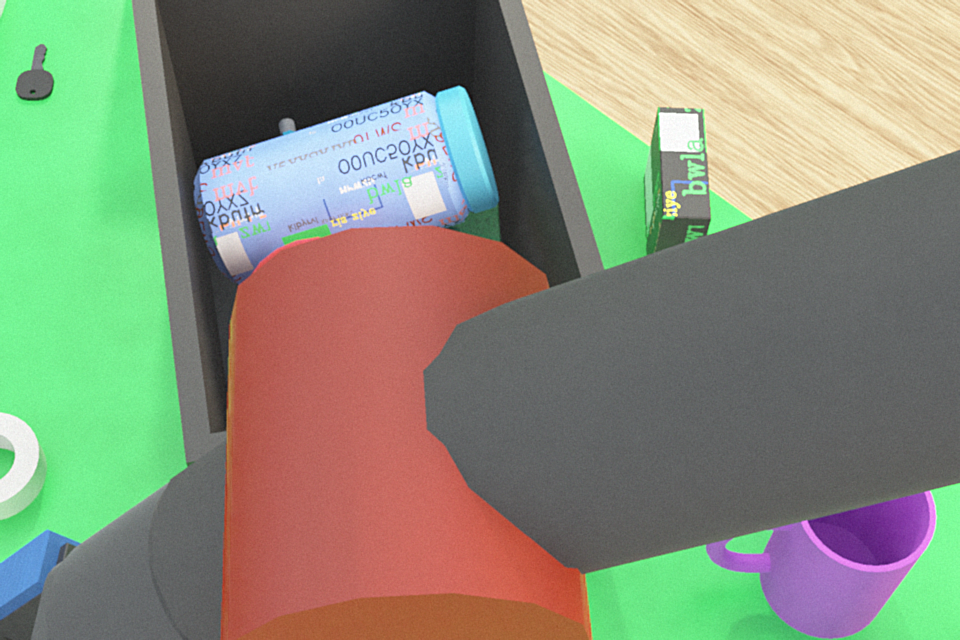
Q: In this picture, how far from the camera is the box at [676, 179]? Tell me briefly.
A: It's about 0.821 metres away.
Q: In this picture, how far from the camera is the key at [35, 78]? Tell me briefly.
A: It's about 0.936 metres away.
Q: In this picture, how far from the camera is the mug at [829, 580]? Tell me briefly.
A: It's about 0.695 metres away.
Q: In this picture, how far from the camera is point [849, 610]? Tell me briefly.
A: It's about 0.719 metres away.
